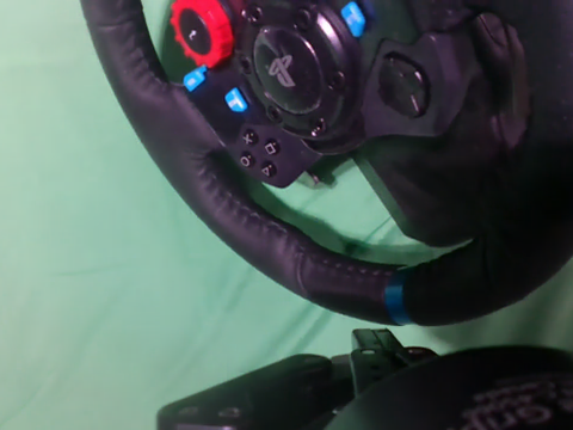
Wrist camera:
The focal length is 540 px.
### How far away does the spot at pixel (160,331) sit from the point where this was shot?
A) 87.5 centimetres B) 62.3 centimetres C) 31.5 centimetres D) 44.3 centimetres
D

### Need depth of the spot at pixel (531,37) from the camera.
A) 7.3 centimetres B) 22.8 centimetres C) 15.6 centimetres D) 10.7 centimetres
C

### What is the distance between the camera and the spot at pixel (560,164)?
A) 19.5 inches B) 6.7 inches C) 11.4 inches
B

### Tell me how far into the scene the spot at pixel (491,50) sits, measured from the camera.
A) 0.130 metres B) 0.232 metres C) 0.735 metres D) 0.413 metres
B

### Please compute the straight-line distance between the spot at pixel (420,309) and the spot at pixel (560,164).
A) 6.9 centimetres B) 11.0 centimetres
B

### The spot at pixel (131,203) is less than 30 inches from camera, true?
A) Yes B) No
A

